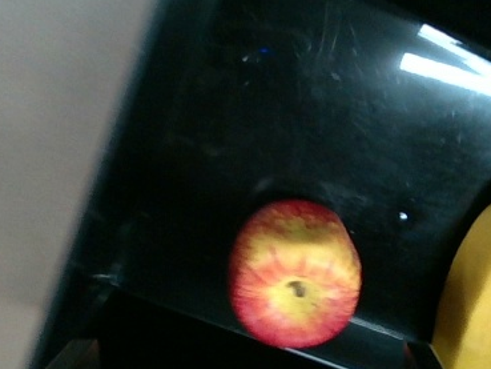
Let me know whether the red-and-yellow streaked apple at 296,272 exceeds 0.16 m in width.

No

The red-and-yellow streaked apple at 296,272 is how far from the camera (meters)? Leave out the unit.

0.254

